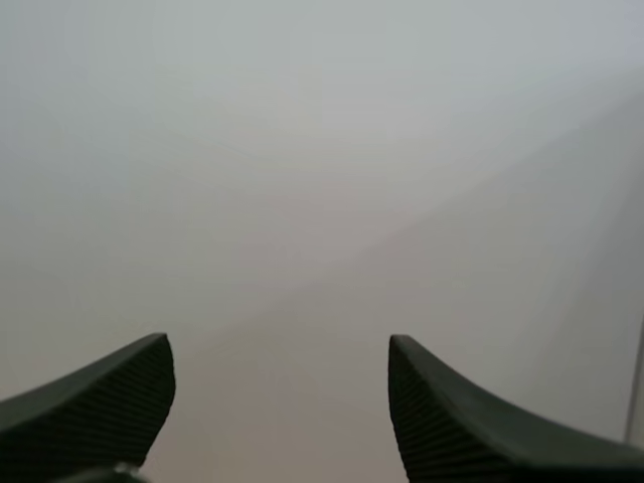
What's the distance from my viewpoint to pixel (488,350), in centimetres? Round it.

About 45 cm.

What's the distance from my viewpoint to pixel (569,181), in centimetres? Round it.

About 42 cm.

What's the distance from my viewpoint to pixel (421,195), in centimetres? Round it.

About 39 cm.

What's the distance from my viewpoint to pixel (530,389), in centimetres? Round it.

About 47 cm.

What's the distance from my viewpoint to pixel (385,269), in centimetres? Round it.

About 40 cm.

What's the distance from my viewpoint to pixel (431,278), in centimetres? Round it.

About 42 cm.

